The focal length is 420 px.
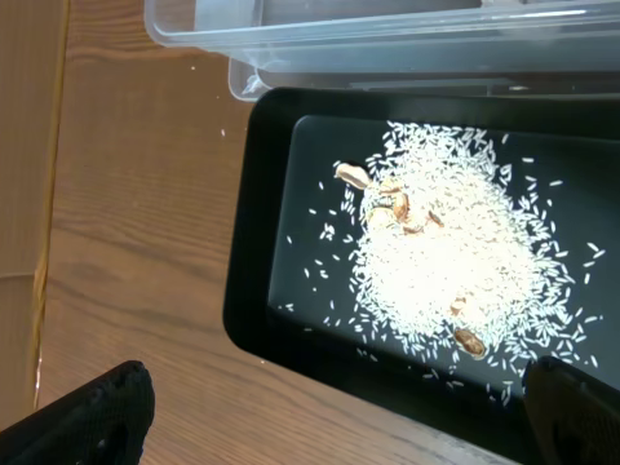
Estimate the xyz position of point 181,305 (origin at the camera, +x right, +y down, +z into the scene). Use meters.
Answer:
(-0.119, 0.068, 0.400)

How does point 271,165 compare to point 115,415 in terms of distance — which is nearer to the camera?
point 115,415

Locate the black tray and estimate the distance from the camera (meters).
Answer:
(260,258), 0.330 meters

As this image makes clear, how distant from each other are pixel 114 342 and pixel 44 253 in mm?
149

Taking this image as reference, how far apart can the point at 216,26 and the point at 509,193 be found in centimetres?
23.1

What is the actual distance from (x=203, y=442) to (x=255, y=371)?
101 mm

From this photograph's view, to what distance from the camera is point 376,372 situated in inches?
11.47

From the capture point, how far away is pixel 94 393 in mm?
77

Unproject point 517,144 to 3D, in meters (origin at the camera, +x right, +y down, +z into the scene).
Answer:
(0.123, -0.053, 0.242)

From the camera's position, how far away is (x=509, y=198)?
9.66 inches

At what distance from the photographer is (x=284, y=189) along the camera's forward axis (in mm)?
329

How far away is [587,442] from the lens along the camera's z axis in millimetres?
68

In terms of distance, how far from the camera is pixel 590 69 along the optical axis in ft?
0.72

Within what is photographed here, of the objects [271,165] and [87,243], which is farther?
[87,243]

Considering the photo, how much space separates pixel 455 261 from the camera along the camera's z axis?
0.862ft

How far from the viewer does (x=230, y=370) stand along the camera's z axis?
14.70 inches

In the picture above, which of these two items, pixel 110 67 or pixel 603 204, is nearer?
pixel 603 204

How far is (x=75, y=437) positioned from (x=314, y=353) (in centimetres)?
25.2
